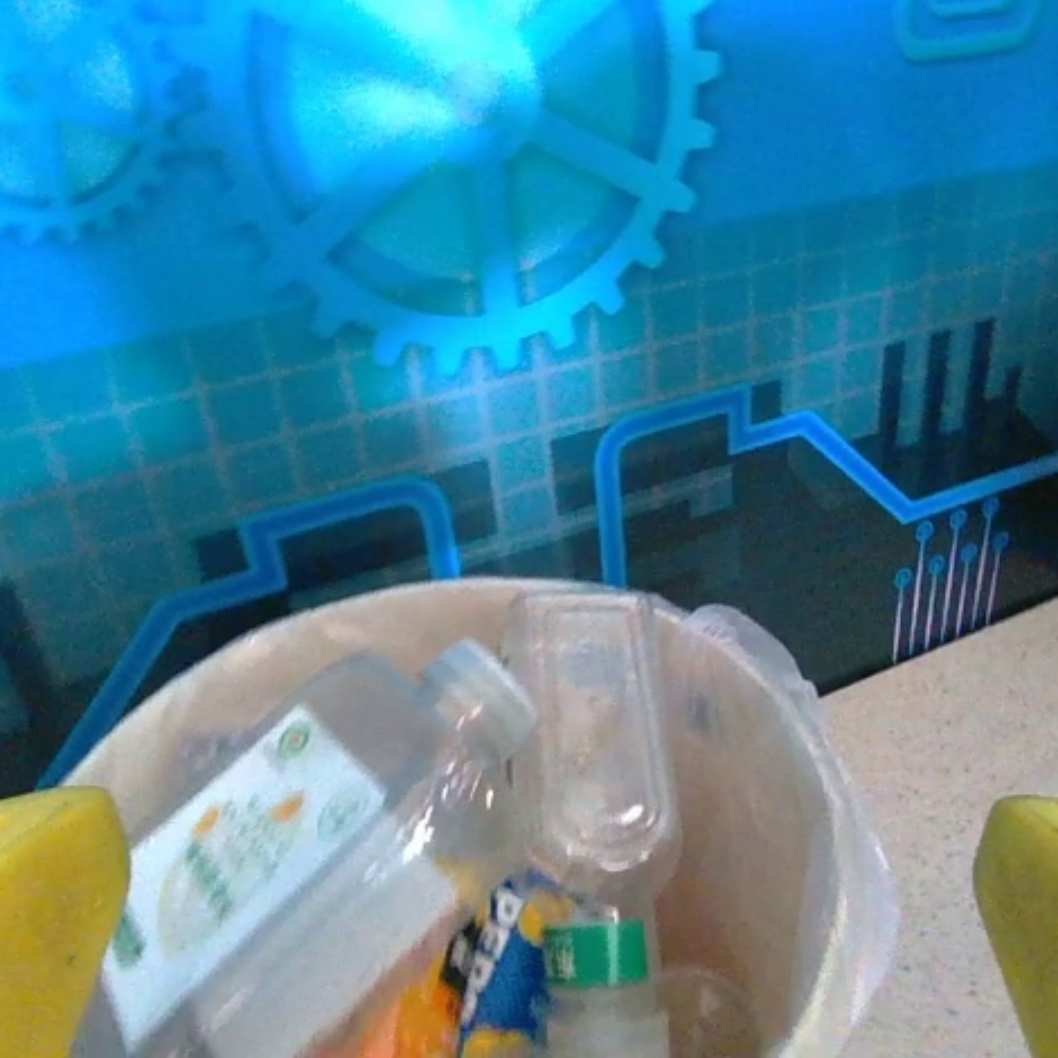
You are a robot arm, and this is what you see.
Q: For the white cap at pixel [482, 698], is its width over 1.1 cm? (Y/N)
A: Y
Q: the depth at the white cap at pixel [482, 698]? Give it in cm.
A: 28 cm
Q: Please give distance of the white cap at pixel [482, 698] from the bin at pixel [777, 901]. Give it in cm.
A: 14 cm
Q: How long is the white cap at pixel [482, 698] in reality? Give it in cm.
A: 4 cm
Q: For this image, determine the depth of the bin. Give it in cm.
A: 31 cm
